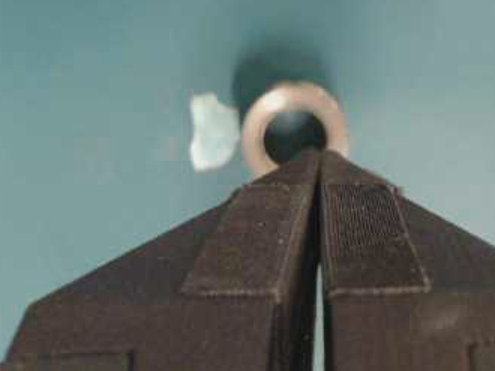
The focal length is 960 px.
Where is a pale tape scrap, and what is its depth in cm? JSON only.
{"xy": [209, 131], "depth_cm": 20.6}
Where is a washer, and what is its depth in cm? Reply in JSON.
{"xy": [294, 92], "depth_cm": 18.6}
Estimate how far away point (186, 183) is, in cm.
20.7
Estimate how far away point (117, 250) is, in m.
0.208
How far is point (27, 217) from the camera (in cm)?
20.5
